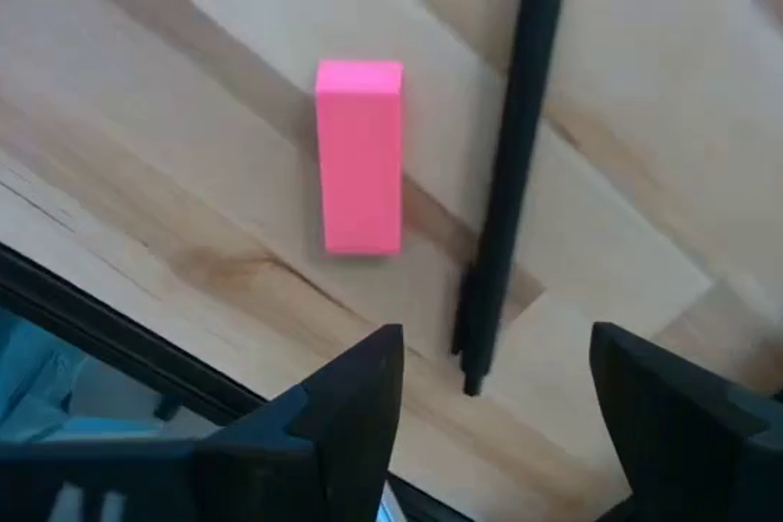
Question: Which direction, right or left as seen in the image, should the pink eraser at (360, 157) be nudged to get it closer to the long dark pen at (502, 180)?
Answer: Right.

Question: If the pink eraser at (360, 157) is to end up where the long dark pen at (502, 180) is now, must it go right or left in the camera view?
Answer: Right.

